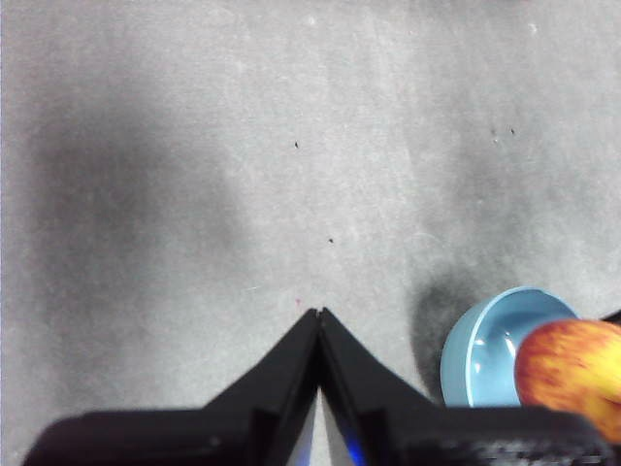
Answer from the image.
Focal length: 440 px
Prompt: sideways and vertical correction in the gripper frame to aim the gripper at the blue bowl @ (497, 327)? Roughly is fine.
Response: 14 cm to the right and 11 cm down

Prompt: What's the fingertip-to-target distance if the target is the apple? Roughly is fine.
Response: 16 cm

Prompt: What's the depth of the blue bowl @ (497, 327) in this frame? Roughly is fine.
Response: 34 cm

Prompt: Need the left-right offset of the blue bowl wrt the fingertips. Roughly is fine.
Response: 14 cm to the right

